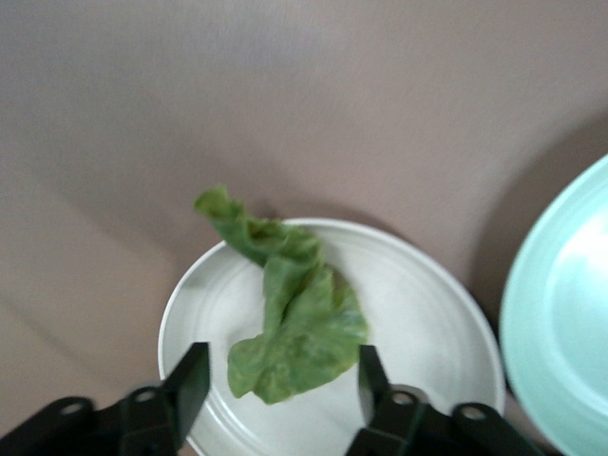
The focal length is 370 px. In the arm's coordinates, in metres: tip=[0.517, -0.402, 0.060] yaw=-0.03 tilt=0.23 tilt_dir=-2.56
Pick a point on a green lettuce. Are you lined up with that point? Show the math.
Green lettuce: at (311, 337)
Where the gripper would land: (297, 340)
Error right in the picture ≈ 0.007 m
Error up in the picture ≈ 0.002 m
Picture right, in the arm's axes = (cos(yaw), sin(yaw)) = (cos(-0.03), sin(-0.03)) = (1.000, -0.030)
Picture up, in the arm's axes = (-sin(yaw), cos(yaw)) = (0.030, 1.000)
Move = error right * picture right + error up * picture up = 0.007 * (1.000, -0.030) + 0.002 * (0.030, 1.000) = (0.007, 0.002) m
Target = tip + move = (0.517, -0.402) + (0.007, 0.002) = (0.524, -0.400) m
Length of the move = sqrt(0.007^2 + 0.002^2) = 0.007 m
Lined up (within 0.02 m)? 0.007 < 0.02, so yes
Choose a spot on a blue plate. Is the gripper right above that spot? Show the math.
Blue plate: at (554, 317)
Where the gripper would land: (297, 340)
Error right in the picture ≈ 0.127 m
Error up in the picture ≈ 0.013 m
Picture right, in the arm's axes = (cos(yaw), sin(yaw)) = (cos(-0.03), sin(-0.03)) = (1.000, -0.030)
Picture up, in the arm's axes = (-sin(yaw), cos(yaw)) = (0.030, 1.000)
Move = error right * picture right + error up * picture up = 0.127 * (1.000, -0.030) + 0.013 * (0.030, 1.000) = (0.127, 0.009) m
Target = tip + move = (0.517, -0.402) + (0.127, 0.009) = (0.644, -0.393) m
Length of the move = sqrt(0.127^2 + 0.009^2) = 0.127 m
Lined up (within 0.02 m)? 0.127 >= 0.02, so no
